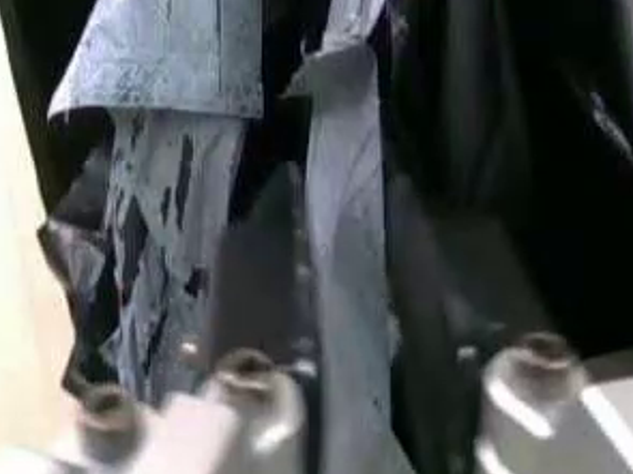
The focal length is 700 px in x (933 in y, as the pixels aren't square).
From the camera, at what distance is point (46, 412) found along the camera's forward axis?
0.49m

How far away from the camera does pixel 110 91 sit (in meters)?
0.16

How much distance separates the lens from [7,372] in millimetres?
486

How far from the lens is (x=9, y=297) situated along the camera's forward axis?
1.506 feet
